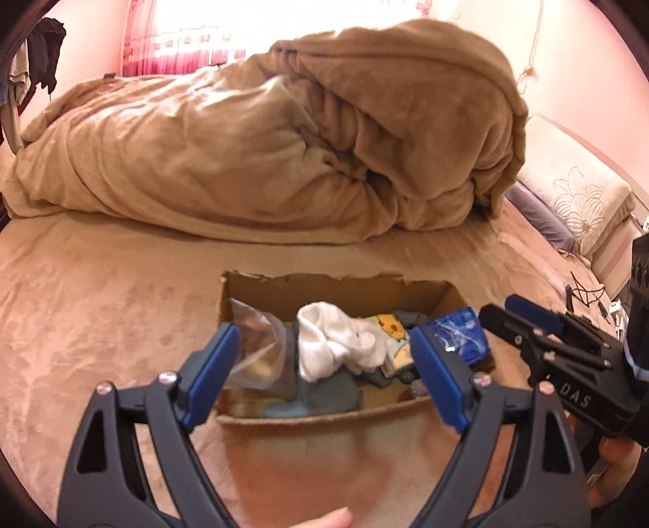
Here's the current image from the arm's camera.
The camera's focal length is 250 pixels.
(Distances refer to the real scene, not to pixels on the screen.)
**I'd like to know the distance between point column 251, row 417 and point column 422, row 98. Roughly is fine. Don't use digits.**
Thirty-six centimetres

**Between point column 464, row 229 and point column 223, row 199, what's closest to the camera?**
Point column 223, row 199

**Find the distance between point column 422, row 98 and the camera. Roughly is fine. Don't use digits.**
Twenty-two centimetres

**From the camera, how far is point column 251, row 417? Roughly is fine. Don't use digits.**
Eighteen centimetres

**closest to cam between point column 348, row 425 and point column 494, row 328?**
Point column 494, row 328

